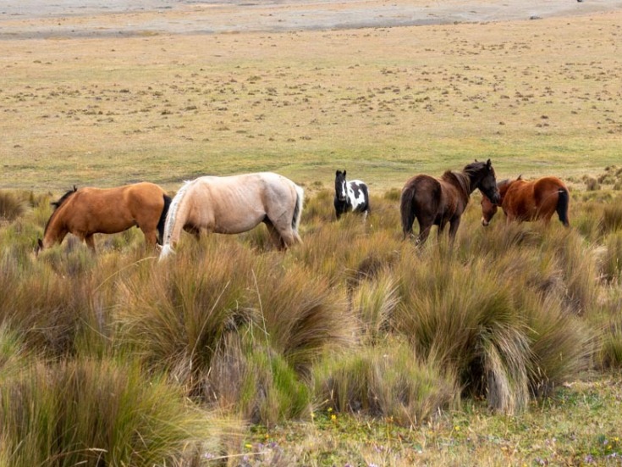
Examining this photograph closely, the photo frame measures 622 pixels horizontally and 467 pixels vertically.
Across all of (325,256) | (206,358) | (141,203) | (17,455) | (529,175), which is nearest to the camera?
(17,455)

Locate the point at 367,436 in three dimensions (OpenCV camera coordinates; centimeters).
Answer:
(34, 123, 1032)

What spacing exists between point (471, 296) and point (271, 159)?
52.2 meters

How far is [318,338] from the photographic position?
12.6m

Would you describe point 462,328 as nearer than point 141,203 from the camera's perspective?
Yes

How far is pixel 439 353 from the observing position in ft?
40.9

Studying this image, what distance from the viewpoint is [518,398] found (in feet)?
38.5

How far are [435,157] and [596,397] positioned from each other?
5422 cm

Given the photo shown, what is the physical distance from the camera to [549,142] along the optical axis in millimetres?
72458

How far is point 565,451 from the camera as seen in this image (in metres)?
10.1

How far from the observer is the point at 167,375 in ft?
36.3

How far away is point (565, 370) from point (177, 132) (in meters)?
64.1

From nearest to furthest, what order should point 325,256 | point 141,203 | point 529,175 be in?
1. point 325,256
2. point 141,203
3. point 529,175

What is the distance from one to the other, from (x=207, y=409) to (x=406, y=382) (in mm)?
1660

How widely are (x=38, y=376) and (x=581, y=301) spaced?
9.56 metres

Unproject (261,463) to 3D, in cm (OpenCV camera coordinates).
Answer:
(-26, 120, 894)

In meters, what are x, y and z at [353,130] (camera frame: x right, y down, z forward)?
(1.92, -4.65, 77.43)

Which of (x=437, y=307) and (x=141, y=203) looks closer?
(x=437, y=307)

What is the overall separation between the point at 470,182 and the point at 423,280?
450 inches

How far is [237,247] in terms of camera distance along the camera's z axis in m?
14.8

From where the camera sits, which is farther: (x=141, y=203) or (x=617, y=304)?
(x=141, y=203)

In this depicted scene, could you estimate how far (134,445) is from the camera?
8324 millimetres

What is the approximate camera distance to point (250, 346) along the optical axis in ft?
38.0
